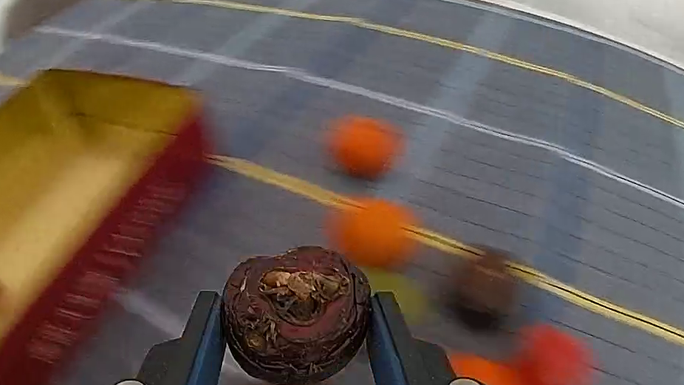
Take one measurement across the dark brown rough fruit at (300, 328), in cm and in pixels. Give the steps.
Actual span ~ 3.3 cm
Opposite edges: (284, 253), (312, 383)
Apparent span = sqrt((312 - 284)**2 + (383 - 253)**2) = 133 px
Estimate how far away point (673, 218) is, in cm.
21.5
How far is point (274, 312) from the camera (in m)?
0.103
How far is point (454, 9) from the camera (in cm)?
43.0
